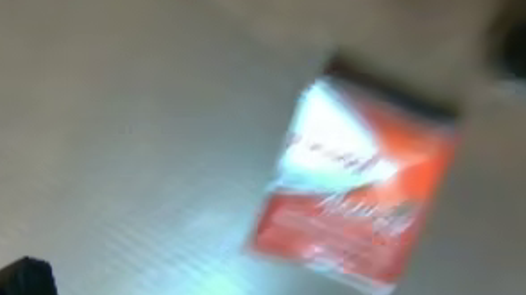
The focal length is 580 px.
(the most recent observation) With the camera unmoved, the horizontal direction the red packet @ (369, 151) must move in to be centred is left.
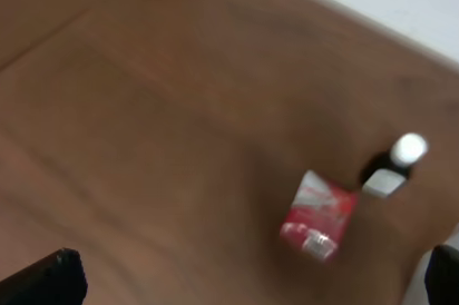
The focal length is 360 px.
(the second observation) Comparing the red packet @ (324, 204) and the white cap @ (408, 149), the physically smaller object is the white cap.
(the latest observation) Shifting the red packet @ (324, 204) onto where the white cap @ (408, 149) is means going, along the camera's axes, 8.6 cm to the right, 6.8 cm up and 3.9 cm back.
